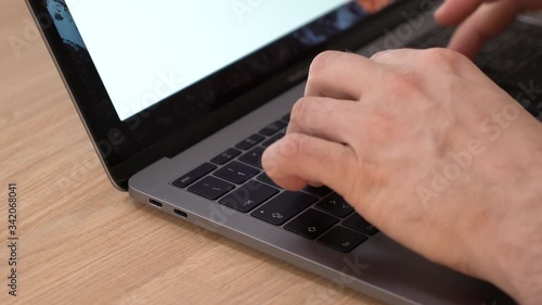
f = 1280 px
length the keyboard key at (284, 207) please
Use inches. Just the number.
1.3

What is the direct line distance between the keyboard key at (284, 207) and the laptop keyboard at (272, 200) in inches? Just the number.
0.4

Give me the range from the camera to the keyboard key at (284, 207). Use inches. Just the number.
27.1

